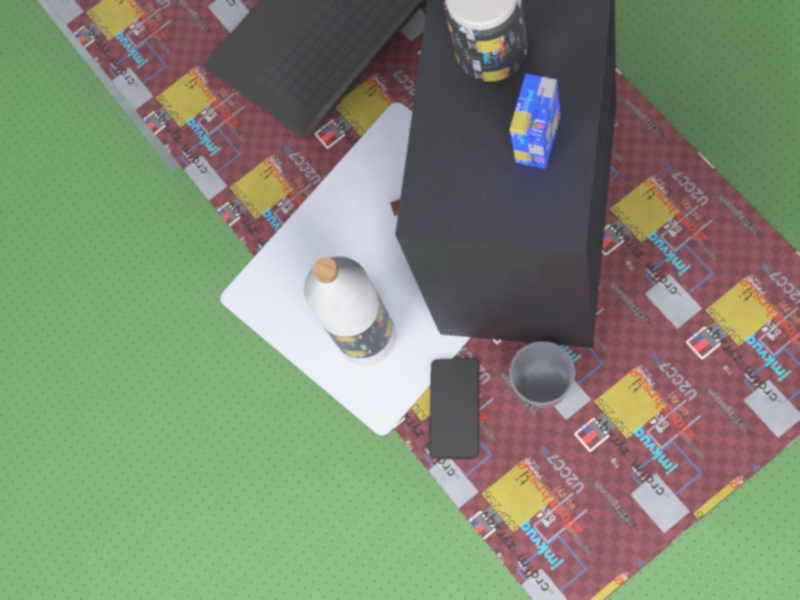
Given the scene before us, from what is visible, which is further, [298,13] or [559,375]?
[298,13]

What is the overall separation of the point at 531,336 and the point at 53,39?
1.707m

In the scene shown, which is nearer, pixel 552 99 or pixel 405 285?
pixel 552 99

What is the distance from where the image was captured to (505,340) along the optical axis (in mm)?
2047

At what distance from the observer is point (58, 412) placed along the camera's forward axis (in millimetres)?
2974

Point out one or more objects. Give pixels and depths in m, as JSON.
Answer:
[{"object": "box", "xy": [535, 120], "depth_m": 1.590}, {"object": "laptop", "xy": [306, 54], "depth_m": 2.223}]

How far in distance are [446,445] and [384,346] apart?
0.165 m

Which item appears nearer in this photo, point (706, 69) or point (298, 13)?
point (298, 13)

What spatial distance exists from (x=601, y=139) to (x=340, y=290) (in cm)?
40.6

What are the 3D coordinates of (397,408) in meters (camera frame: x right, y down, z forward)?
(-0.004, 0.156, 2.042)

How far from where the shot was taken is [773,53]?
2.974 meters

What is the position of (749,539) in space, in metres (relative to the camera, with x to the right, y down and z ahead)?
(0.660, 0.452, 2.686)

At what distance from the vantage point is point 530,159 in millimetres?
1661

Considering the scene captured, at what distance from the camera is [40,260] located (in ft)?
10.125

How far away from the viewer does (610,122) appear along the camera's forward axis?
2115 mm

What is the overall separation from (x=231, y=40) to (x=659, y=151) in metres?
0.694

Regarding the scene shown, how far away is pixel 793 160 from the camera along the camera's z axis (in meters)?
2.898

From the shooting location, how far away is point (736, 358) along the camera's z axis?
78.36 inches
